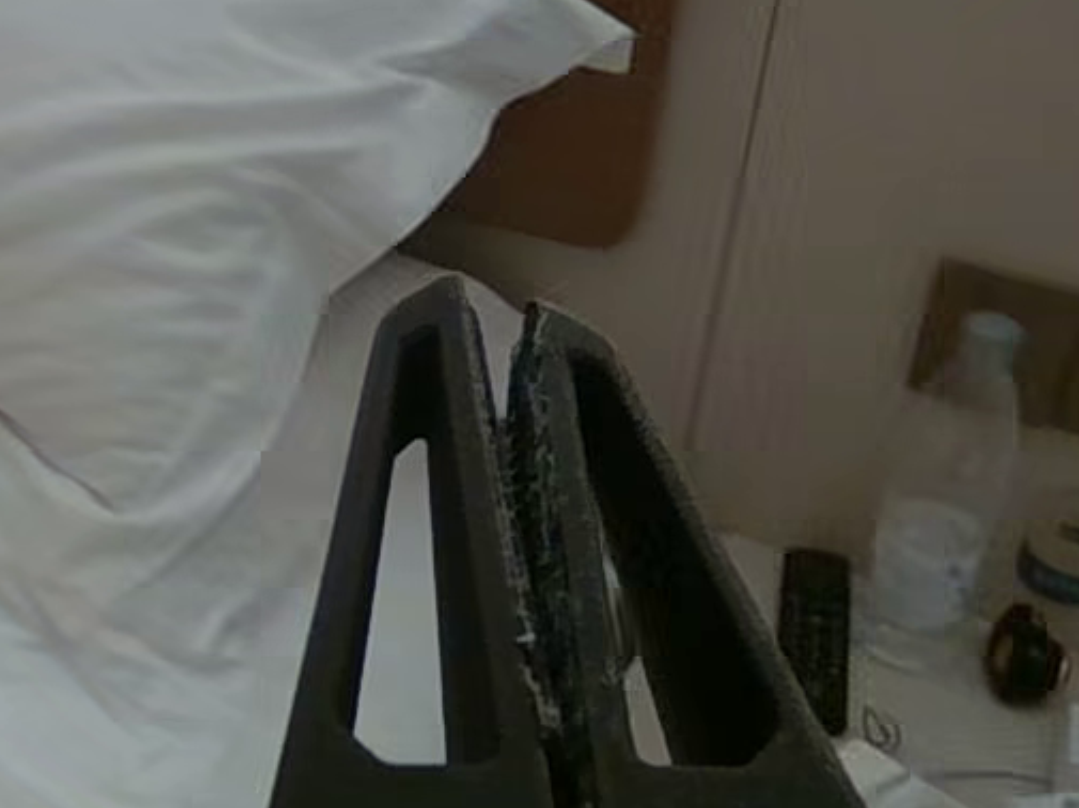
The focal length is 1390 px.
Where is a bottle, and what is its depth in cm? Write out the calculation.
Pixel: (954, 445)
Opposite edges: (910, 668), (987, 313)
Span in the image = √((987 − 910)² + (668 − 313)²) = 363 px
Actual span ≈ 22.3 cm
Depth = focal length × actual span / span in the image = 1390 × 22.3 / 363 = 85.4 cm
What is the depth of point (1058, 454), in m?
0.811
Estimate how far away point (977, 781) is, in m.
0.777
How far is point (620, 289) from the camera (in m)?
0.901
